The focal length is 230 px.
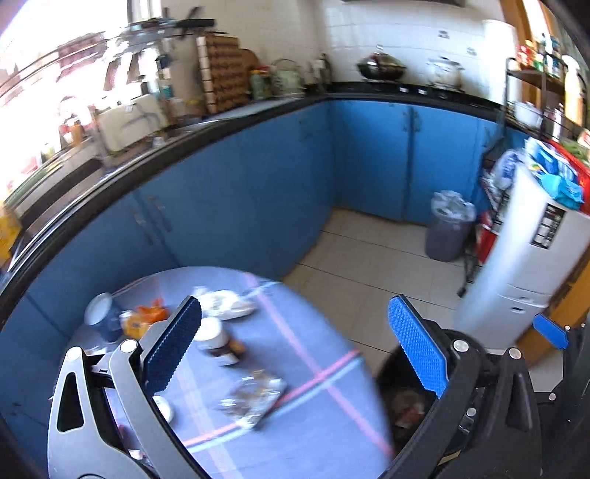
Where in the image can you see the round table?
(313, 435)

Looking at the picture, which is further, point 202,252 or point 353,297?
point 353,297

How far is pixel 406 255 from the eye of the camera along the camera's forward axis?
1139mm

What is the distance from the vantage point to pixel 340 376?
0.220 m

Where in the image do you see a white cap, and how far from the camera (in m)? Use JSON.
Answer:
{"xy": [219, 345], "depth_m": 0.221}

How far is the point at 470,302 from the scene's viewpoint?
670mm

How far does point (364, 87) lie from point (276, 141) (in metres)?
0.894

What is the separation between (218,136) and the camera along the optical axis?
59.2cm

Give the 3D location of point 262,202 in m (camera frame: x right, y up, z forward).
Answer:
(-0.119, 0.131, 0.837)

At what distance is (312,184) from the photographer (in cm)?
113.6

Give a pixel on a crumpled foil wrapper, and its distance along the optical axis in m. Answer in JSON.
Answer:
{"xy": [254, 400], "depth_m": 0.206}

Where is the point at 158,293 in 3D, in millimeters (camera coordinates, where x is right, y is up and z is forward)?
(-249, -102, 354)

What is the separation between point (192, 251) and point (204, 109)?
0.771m

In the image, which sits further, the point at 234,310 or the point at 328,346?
the point at 234,310

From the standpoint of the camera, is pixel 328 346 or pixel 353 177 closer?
pixel 328 346

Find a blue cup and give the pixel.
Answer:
(99,315)

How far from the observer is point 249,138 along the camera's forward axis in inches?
27.12

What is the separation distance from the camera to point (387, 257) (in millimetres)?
1146

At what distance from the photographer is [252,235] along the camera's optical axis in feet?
2.732

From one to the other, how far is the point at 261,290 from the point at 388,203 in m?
1.169

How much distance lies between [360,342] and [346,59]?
178.8cm

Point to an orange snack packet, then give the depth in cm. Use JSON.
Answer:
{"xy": [146, 317], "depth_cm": 29.5}
